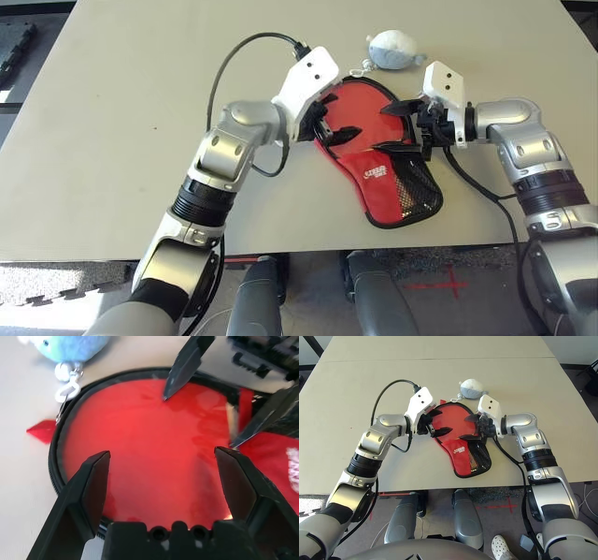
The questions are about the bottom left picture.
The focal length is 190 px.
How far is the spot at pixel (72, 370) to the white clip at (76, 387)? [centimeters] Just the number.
2.7

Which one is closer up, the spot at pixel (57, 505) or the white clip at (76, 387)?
spot at pixel (57, 505)

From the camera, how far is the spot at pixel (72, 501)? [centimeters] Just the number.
7.4

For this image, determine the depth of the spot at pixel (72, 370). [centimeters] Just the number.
19.3

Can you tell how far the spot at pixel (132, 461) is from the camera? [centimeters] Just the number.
15.4

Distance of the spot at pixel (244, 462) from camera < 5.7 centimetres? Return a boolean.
False

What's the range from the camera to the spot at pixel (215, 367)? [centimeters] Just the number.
20.8

